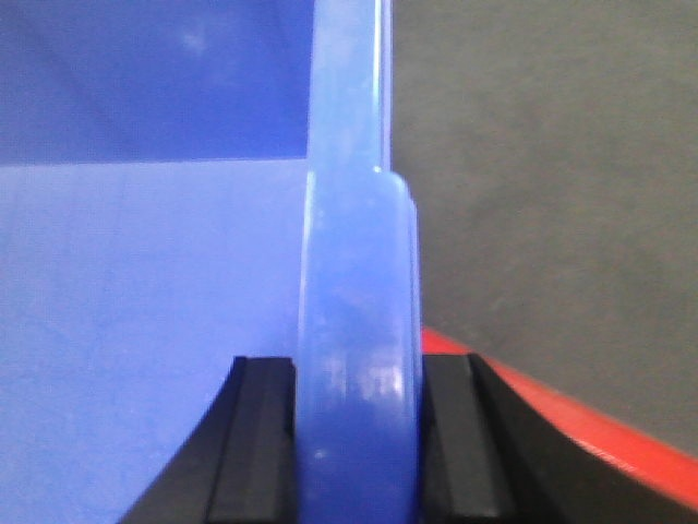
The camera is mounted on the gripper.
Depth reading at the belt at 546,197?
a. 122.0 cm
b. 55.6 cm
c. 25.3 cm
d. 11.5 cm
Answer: b
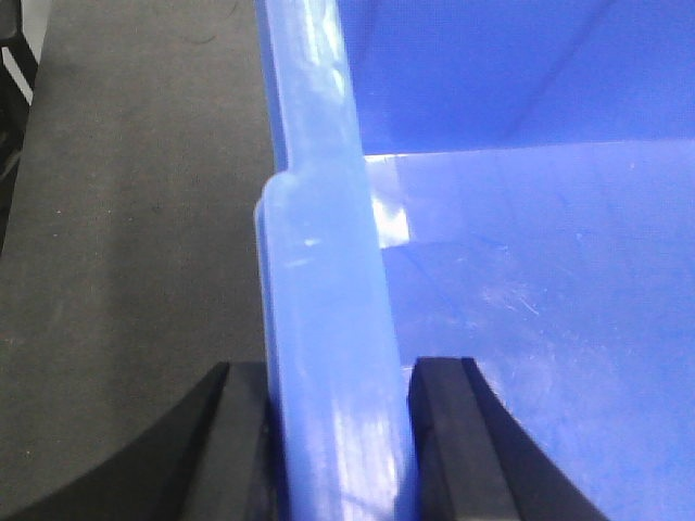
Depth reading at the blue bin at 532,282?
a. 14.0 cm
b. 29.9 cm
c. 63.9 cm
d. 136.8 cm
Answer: b
